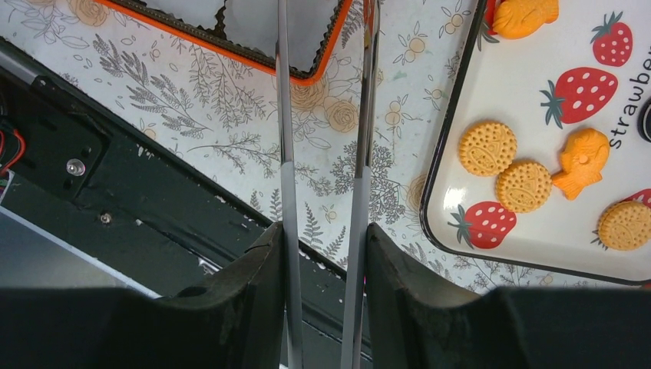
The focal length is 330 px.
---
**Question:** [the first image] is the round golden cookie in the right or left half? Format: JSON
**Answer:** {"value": "right"}

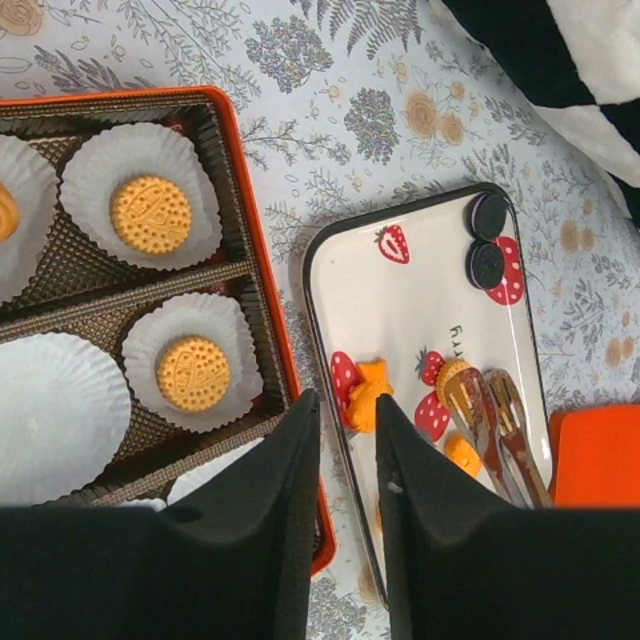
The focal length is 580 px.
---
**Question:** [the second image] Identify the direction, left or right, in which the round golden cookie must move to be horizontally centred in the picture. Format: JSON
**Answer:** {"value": "right"}

